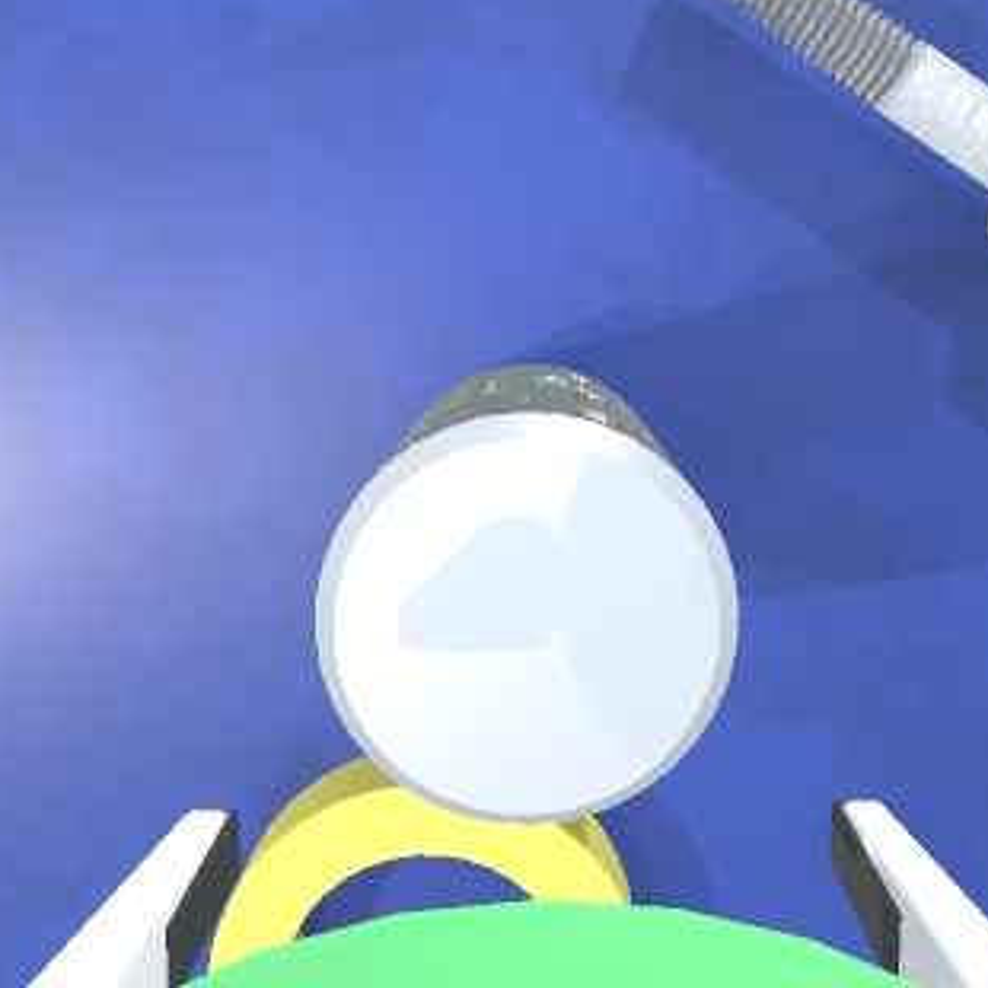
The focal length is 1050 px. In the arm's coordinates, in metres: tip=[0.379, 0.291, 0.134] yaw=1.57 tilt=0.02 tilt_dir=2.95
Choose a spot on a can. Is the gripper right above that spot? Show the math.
Can: at (527, 603)
Going straight down, the gripper lands at: (536, 661)
Offset right in the image ≈ -0.001 m
Offset up in the image ≈ 0.010 m
Image right, in the arm's axes = (cos(yaw), sin(yaw)) = (cos(1.57), sin(1.57)) = (0.001, 1.000)
Image up, in the arm's axes = (-sin(yaw), cos(yaw)) = (-1.000, 0.001)
Move = offset right * image right + offset up * image up = -0.001 * (0.001, 1.000) + 0.010 * (-1.000, 0.001) = (-0.010, -0.001) m
Target = tip + move = (0.379, 0.291) + (-0.010, -0.001) = (0.369, 0.290) m
Distance to move = sqrt((-0.010)^2 + (-0.001)^2) = 0.010 m
Lined up (within 0.02 m)? 0.010 < 0.02, so yes
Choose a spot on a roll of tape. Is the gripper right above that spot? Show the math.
Roll of tape: at (384, 827)
Going straight down, the gripper lands at: (536, 661)
Offset right in the image ≈ -0.039 m
Offset up in the image ≈ -0.076 m
Image right, in the arm's axes = (cos(yaw), sin(yaw)) = (cos(1.57), sin(1.57)) = (0.001, 1.000)
Image up, in the arm's axes = (-sin(yaw), cos(yaw)) = (-1.000, 0.001)
Move = offset right * image right + offset up * image up = -0.039 * (0.001, 1.000) + (-0.076) * (-1.000, 0.001) = (0.076, -0.039) m
Target = tip + move = (0.379, 0.291) + (0.076, -0.039) = (0.455, 0.252) m
Distance to move = sqrt(0.076^2 + (-0.039)^2) = 0.085 m
Lined up (within 0.02 m)? 0.085 >= 0.02, so no
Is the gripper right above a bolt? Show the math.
Bolt: at (929, 94)
Going straight down, the gripper lands at: (536, 661)
Offset right in the image ≈ 0.096 m
Offset up in the image ≈ 0.110 m
Image right, in the arm's axes = (cos(yaw), sin(yaw)) = (cos(1.57), sin(1.57)) = (0.001, 1.000)
Image up, in the arm's axes = (-sin(yaw), cos(yaw)) = (-1.000, 0.001)
Move = offset right * image right + offset up * image up = 0.096 * (0.001, 1.000) + 0.110 * (-1.000, 0.001) = (-0.110, 0.096) m
Target = tip + move = (0.379, 0.291) + (-0.110, 0.096) = (0.269, 0.387) m
Distance to move = sqrt((-0.110)^2 + 0.096^2) = 0.146 m
Lined up (within 0.02 m)? 0.146 >= 0.02, so no
